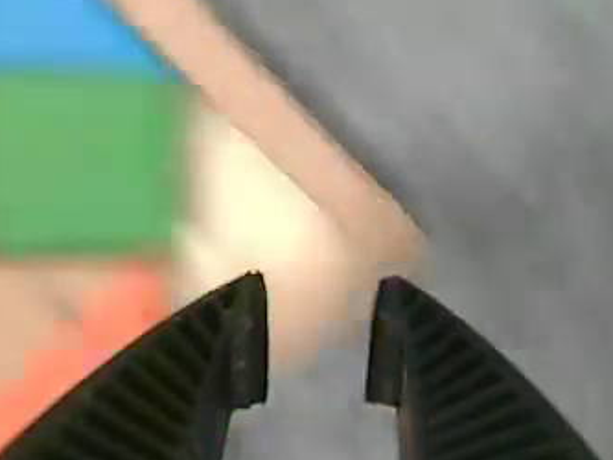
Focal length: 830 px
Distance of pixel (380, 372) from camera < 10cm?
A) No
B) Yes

A) No

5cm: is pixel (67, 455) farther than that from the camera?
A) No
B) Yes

B) Yes

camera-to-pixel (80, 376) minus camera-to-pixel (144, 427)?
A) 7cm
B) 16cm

A) 7cm

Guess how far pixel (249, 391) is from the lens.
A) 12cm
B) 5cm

A) 12cm

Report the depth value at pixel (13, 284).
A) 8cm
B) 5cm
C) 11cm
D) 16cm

D) 16cm

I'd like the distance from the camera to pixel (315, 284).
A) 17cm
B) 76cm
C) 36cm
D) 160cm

A) 17cm

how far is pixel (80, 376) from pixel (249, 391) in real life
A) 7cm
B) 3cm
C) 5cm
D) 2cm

A) 7cm

